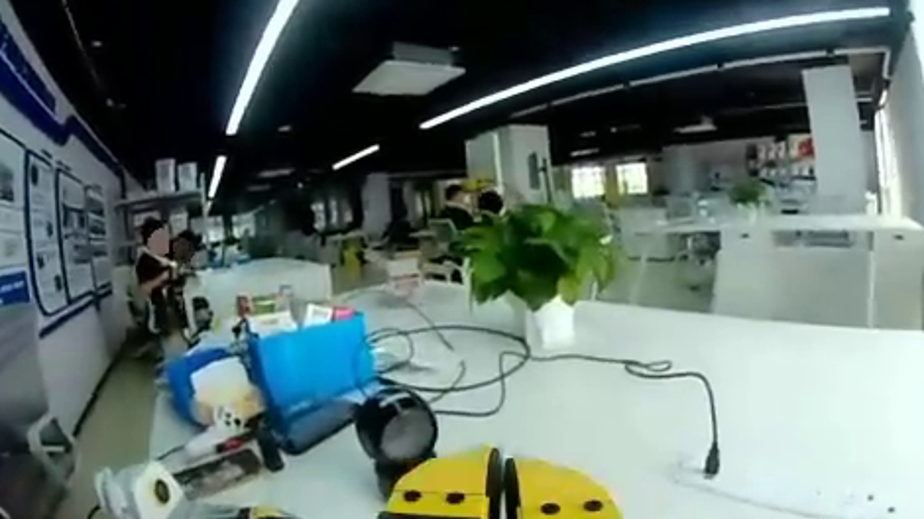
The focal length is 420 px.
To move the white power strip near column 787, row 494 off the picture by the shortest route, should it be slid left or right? right
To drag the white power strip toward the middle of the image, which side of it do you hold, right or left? left
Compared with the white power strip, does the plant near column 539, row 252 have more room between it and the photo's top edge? no
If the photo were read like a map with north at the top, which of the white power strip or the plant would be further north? the plant
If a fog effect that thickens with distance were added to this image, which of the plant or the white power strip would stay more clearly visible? the white power strip
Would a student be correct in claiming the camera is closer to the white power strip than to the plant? yes
